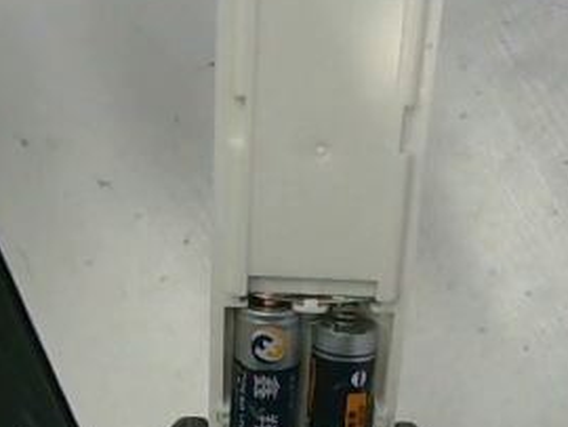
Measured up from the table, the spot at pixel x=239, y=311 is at 258 mm.
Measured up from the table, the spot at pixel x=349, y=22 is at 269 mm.
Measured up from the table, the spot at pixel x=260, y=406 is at 253 mm.
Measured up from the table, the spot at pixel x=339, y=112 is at 265 mm.
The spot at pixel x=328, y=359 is 253 mm above the table.
